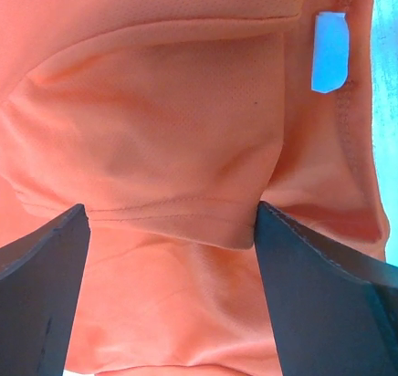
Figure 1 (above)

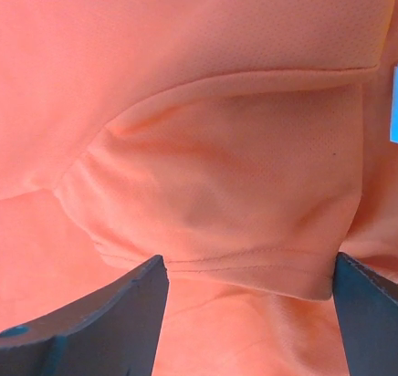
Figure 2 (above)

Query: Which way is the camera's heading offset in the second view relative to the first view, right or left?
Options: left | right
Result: left
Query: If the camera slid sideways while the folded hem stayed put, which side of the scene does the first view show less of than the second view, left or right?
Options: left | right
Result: left
